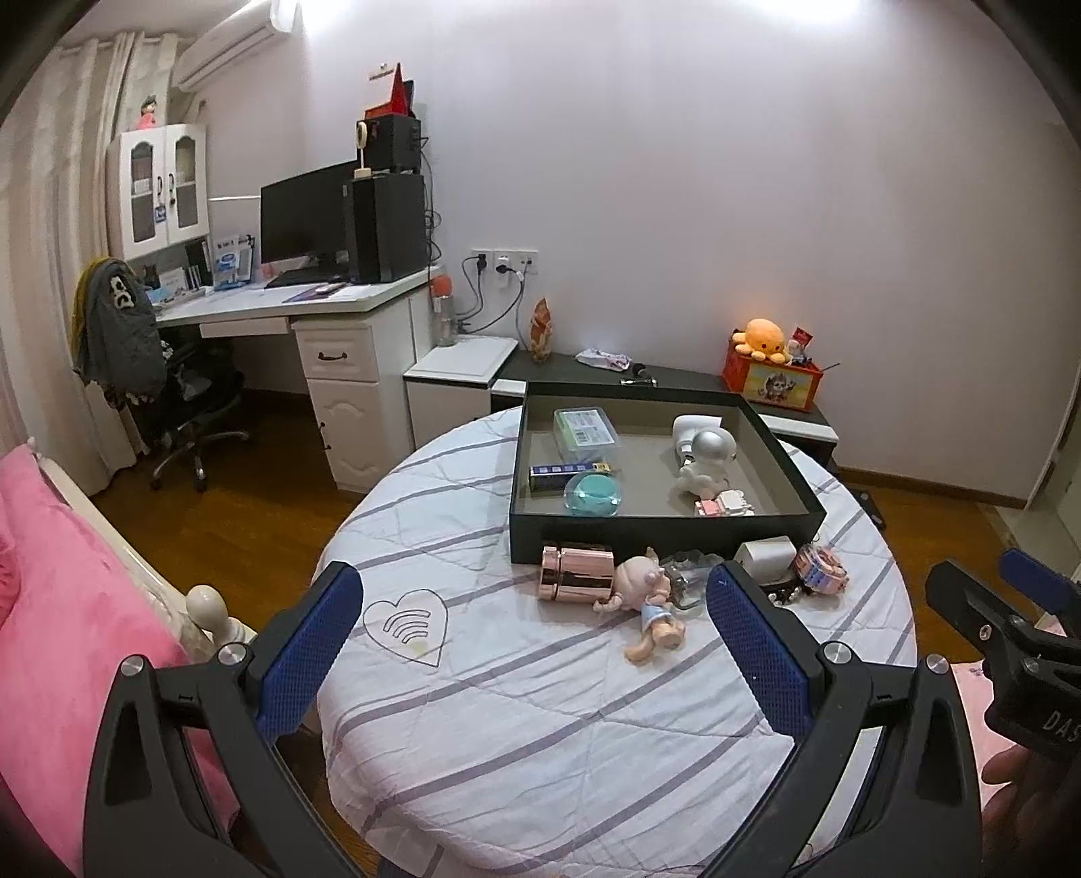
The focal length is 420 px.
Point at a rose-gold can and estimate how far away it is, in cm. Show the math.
Position in the image: (575, 574)
Edges: (574, 602), (579, 544)
Apparent span = √((579 - 574)² + (602 - 544)²) = 58 px
Real span ≈ 4.2 cm
Distance from the camera = focal length · real span / apparent span = 420 · 4.2 / 58 = 30.4 cm
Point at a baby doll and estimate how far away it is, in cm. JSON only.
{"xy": [640, 583], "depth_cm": 27.6}
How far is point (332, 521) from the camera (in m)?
1.321
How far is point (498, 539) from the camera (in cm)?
35.0
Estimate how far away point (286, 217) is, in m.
1.288
